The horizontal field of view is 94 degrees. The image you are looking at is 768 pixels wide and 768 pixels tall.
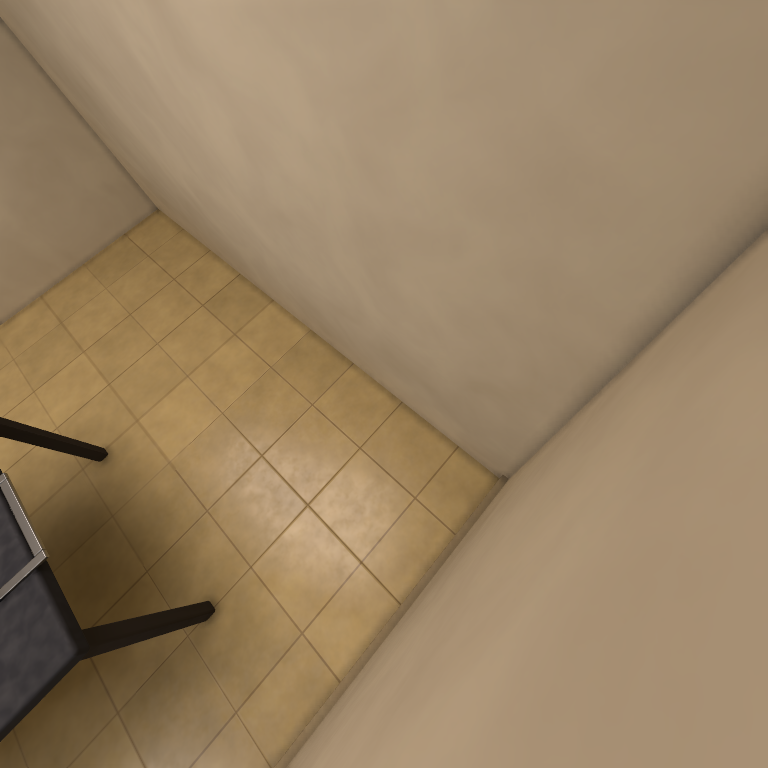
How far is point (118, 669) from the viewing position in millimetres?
1525

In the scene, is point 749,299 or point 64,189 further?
point 64,189

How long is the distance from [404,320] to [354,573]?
113.7 centimetres

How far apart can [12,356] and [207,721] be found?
8.183ft

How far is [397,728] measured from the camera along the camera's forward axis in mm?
257

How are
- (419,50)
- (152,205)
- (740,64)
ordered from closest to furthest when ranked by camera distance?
(740,64) → (419,50) → (152,205)

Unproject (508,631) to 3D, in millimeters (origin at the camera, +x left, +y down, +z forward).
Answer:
(-66, 132, 191)

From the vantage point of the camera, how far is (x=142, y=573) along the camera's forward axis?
1675mm

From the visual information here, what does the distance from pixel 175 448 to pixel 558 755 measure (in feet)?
7.148

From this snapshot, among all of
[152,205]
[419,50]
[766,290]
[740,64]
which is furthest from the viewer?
[152,205]

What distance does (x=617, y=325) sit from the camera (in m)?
0.533

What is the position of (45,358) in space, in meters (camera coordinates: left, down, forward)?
(2.180, -0.164, 2.312)

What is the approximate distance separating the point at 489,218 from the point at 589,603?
54.4cm

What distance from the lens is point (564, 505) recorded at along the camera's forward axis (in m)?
0.280

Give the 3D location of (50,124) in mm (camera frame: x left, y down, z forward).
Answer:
(1971, -1534, 2122)

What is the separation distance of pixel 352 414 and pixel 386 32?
1.544m

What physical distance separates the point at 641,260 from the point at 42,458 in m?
2.778

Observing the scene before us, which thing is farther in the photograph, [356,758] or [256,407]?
[256,407]

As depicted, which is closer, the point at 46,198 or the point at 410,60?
the point at 410,60

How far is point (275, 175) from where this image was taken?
3.134 ft

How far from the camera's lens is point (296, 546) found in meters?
1.632

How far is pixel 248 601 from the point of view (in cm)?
156.5

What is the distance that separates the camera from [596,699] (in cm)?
9.4
